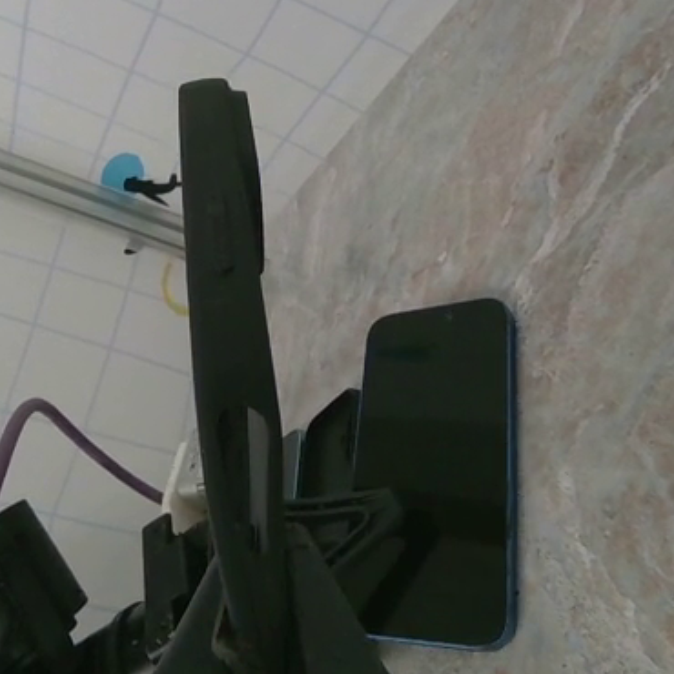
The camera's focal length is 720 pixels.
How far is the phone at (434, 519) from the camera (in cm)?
33.5
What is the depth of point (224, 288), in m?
0.094
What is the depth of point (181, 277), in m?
0.812
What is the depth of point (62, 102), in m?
0.675
